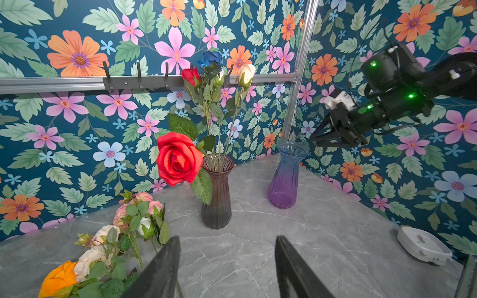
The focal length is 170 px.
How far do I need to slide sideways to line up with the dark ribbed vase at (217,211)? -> Left: 4.0 cm
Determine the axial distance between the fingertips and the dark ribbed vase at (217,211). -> Around 31.6 cm
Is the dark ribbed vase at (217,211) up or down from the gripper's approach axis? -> Down
